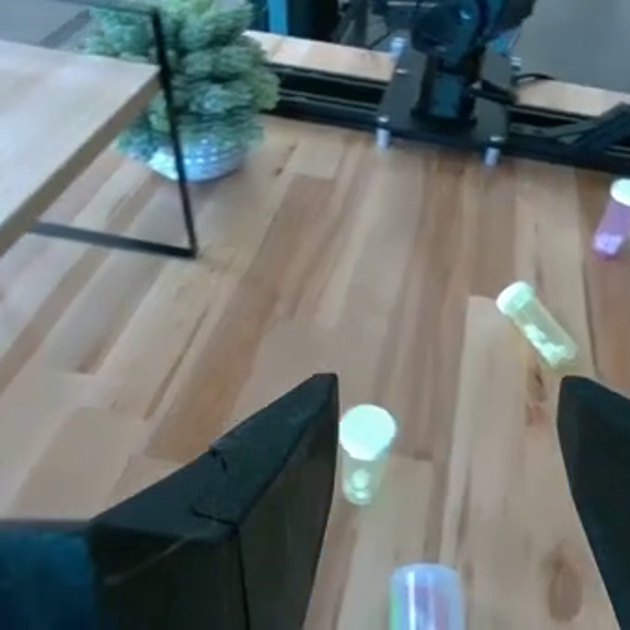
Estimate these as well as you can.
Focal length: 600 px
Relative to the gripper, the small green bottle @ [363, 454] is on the left.
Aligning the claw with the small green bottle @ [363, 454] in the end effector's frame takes 3.1 cm left and 11.0 cm down.
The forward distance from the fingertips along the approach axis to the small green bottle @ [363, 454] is 14.6 cm.
